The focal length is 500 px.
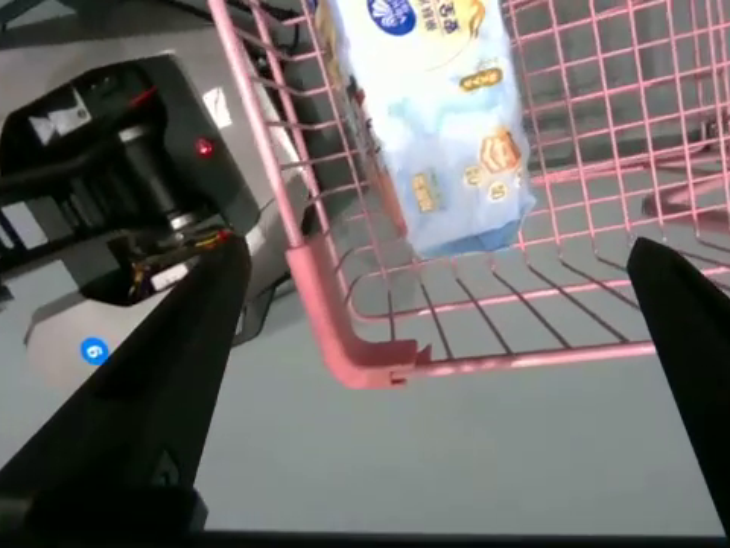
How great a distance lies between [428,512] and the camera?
106.4cm

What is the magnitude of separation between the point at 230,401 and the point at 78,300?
0.36m

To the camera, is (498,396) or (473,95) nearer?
(473,95)

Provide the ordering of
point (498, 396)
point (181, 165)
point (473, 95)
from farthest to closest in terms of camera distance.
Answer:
point (498, 396)
point (181, 165)
point (473, 95)

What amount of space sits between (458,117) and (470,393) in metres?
0.81

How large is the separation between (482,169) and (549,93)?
2.331 feet

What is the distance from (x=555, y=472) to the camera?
0.98 metres

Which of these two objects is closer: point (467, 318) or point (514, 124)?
point (514, 124)

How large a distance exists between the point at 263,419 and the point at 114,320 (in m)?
0.38

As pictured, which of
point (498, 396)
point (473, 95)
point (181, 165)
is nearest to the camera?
point (473, 95)

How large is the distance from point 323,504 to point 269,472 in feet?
0.46

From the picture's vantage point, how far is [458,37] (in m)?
0.20

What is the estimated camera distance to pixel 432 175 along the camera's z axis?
219mm

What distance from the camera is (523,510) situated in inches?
40.32

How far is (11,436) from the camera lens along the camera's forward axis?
116.7 centimetres

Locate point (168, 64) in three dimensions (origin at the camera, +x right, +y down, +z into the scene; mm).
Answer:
(-256, -274, 663)

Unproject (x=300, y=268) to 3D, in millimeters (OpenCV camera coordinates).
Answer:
(-29, -2, 226)

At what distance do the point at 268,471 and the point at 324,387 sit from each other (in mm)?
260

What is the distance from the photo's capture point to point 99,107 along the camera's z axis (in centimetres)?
71.3

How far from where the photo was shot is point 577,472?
97.4 centimetres

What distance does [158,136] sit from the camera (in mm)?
711

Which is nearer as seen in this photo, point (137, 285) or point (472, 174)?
point (472, 174)

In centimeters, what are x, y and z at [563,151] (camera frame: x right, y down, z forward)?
(34.2, -21.1, 83.1)
